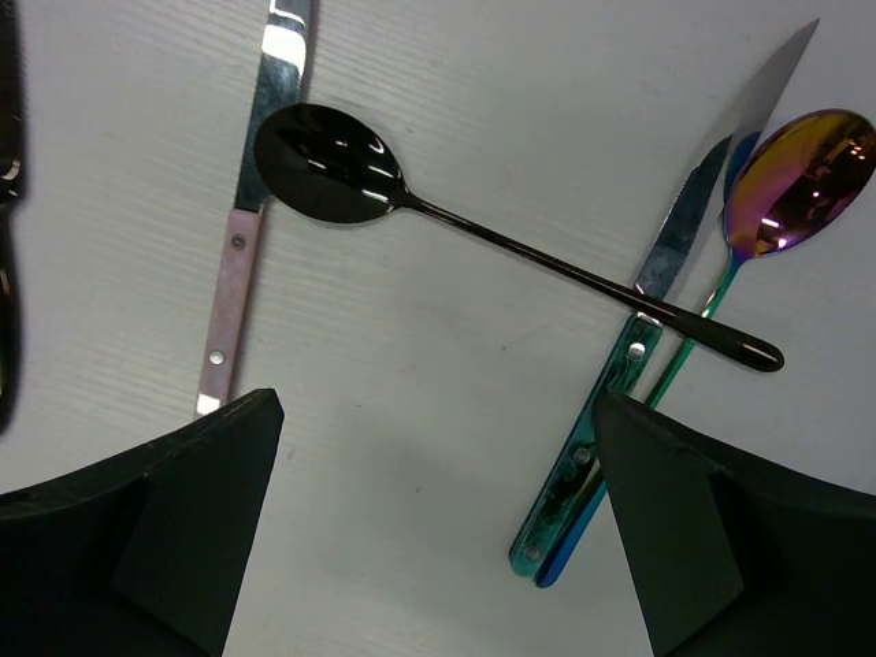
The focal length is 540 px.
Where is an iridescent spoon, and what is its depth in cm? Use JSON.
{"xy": [810, 170], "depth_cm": 17.6}
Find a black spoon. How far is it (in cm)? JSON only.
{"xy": [323, 163], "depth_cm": 18.8}
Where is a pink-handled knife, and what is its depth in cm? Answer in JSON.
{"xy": [284, 44], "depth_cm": 19.7}
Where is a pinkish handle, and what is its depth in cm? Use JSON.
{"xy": [244, 225], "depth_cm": 20.4}
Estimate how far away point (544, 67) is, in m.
0.195
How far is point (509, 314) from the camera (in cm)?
20.9
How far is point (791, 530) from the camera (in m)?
0.064
